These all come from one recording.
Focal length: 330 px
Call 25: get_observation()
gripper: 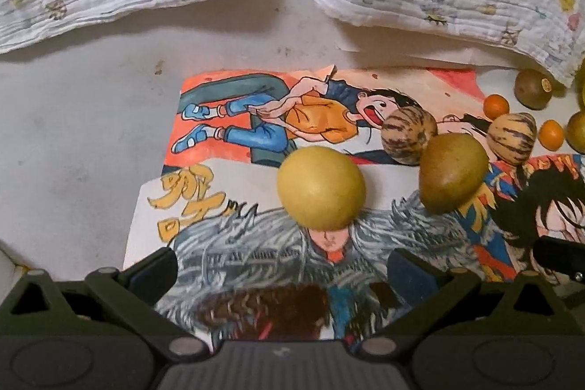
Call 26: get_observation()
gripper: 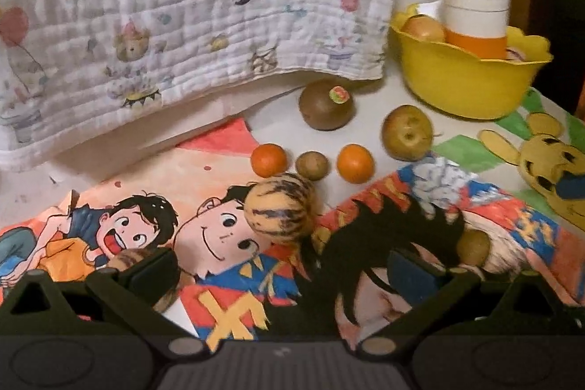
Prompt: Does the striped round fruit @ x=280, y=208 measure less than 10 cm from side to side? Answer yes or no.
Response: yes

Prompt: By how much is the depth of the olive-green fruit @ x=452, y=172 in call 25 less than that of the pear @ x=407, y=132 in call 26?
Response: 6.0 cm

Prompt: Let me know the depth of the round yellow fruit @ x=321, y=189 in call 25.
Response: 20.7 cm

